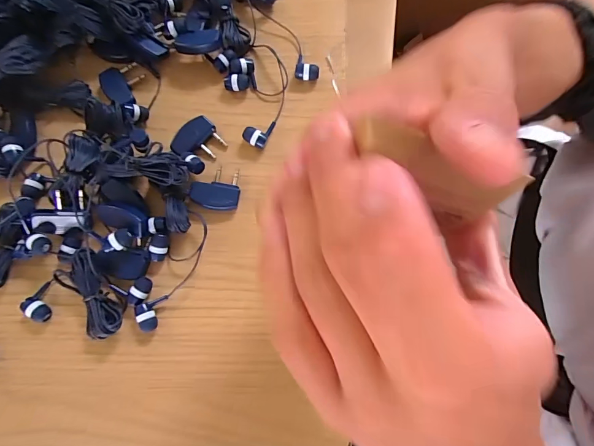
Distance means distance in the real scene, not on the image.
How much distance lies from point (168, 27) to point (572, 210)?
0.321 metres

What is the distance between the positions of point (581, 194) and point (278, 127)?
211 millimetres

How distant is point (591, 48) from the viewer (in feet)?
0.706

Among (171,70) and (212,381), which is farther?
(171,70)

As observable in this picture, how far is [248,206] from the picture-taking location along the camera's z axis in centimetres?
25.9

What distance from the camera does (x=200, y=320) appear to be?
243 millimetres

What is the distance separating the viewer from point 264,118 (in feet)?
0.902

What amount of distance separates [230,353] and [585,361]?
9.82 inches

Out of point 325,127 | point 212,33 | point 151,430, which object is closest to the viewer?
point 325,127

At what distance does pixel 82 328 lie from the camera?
0.802 feet

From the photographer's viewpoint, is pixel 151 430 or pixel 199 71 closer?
pixel 151 430

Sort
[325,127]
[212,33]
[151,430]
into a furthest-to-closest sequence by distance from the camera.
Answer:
[212,33] → [151,430] → [325,127]

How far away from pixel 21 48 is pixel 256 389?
27.3 centimetres

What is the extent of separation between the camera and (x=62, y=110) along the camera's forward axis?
279 millimetres

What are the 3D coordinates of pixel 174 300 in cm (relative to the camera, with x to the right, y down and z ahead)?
(-8.4, 5.3, 24.6)

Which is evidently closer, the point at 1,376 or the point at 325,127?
the point at 325,127

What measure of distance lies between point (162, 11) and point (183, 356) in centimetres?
26.8

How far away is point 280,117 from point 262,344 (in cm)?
16.6

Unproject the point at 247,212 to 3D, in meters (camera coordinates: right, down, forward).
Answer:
(-0.036, -0.007, 0.258)

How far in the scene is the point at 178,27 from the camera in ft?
0.899

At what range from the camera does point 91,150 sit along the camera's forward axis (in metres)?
0.234

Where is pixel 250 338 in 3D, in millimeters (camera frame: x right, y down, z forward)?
(-32, 77, 241)

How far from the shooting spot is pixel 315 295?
0.354 feet
